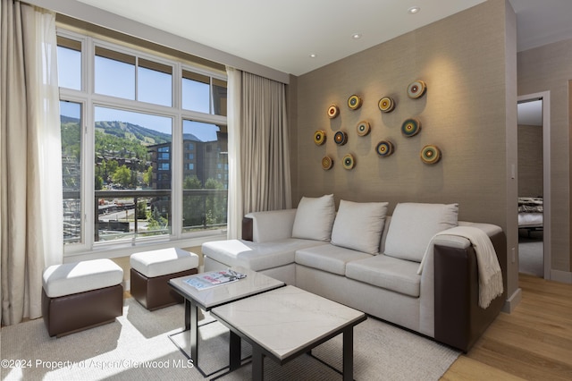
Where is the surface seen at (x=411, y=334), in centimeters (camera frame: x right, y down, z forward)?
(93, 106, 225)

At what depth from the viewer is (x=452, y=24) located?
9.54ft

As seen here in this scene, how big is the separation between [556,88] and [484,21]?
148cm

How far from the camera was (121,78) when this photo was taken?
327cm

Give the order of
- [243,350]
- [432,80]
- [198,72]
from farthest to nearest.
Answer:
[198,72], [432,80], [243,350]

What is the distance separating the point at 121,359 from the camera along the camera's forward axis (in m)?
1.91

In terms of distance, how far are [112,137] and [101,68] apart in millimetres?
703

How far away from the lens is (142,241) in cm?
344

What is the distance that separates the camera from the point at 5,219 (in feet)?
7.97

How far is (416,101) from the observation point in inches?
126

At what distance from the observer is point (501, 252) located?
2.48 meters

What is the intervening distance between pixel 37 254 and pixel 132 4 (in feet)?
7.69

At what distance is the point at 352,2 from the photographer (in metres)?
2.71

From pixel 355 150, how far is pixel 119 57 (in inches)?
113

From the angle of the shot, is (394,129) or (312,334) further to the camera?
(394,129)

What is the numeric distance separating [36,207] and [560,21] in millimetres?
5136

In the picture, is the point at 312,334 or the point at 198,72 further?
the point at 198,72

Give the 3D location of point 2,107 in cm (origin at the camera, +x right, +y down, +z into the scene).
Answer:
(-225, -66, 240)

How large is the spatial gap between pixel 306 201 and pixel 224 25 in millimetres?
2151

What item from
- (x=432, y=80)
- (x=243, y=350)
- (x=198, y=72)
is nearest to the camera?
(x=243, y=350)

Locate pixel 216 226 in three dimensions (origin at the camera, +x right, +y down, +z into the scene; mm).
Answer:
(-929, 485, 4062)

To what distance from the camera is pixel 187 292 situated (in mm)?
1952

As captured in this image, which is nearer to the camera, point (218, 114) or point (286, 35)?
point (286, 35)
